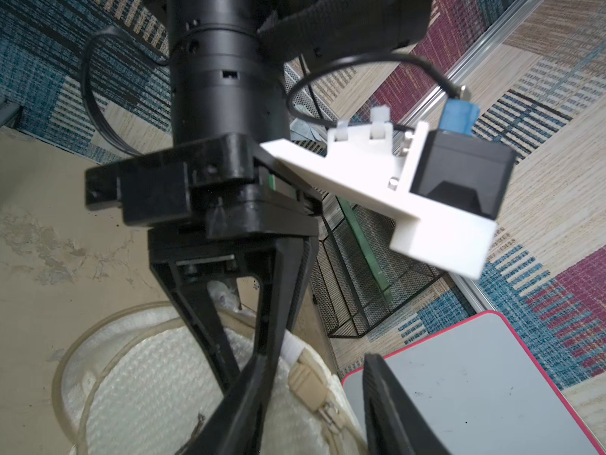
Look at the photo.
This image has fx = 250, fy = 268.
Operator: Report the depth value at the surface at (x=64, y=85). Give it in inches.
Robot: 20.7 inches.
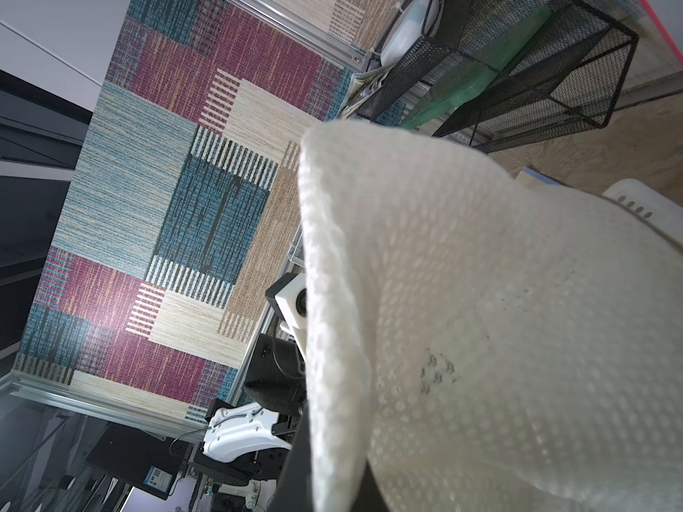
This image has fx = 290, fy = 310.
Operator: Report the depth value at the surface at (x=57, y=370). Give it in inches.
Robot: 27.9 inches.
